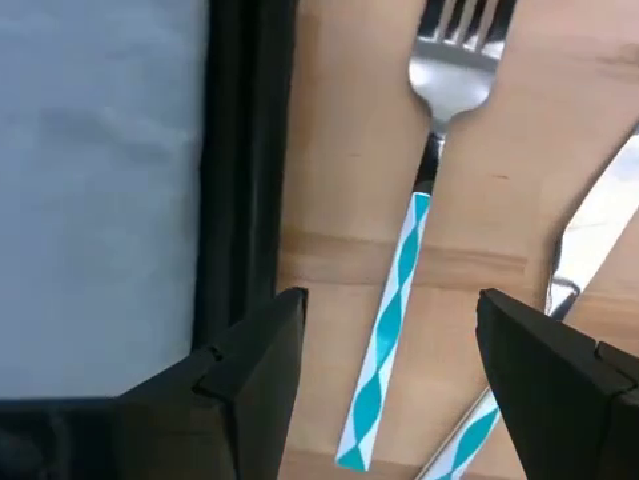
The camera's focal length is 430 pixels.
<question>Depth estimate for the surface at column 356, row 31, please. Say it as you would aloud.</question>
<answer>Fourteen centimetres.</answer>
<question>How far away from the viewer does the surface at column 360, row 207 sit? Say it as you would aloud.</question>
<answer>Sixteen centimetres.</answer>
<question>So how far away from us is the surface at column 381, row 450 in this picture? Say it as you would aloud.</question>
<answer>Eighteen centimetres.</answer>
